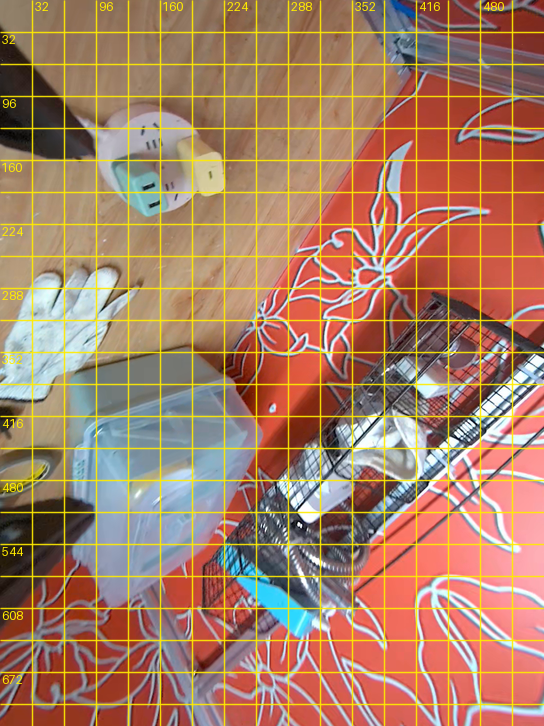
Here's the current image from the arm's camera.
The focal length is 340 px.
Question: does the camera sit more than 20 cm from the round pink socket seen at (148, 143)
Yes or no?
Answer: Yes.

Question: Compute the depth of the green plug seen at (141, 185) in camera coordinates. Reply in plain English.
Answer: Looking through the camera, the green plug seen at (141, 185) is about 28.8 cm away.

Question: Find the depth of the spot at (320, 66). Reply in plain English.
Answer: From the viewpoint of this photo, the spot at (320, 66) is 38.3 cm away.

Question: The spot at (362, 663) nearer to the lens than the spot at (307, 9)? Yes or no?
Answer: No.

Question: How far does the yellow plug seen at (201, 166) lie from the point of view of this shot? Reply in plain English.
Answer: Seen from the camera, the yellow plug seen at (201, 166) lies at a depth of 31.2 cm.

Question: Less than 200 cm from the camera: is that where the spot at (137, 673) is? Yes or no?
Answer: Yes.

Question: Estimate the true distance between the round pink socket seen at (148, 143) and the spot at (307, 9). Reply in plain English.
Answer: The distance of the round pink socket seen at (148, 143) from the spot at (307, 9) is about 22.8 cm.

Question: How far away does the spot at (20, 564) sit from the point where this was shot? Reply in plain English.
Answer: The distance from the camera to the spot at (20, 564) is 7.5 cm.

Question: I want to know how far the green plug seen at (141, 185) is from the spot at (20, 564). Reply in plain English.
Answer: The segment joining the green plug seen at (141, 185) and the spot at (20, 564) has a length of 29.9 cm.

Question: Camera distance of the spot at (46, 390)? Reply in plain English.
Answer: As far as I can tell, the spot at (46, 390) is 47.5 cm from the camera.

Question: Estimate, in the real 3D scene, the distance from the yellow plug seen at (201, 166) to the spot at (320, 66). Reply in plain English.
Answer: The segment joining the yellow plug seen at (201, 166) and the spot at (320, 66) has a length of 22.7 cm.

